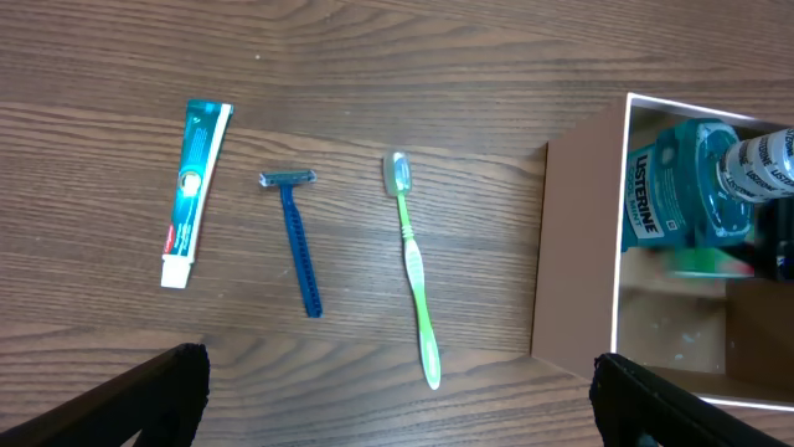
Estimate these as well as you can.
Which side, right or left, should the arm veer to deliberately nudge the toothpaste tube?
left
Suppose the toothpaste tube got nudged directly toward the bottle located at column 701, row 174. Would it move to the left or right in the image?
right
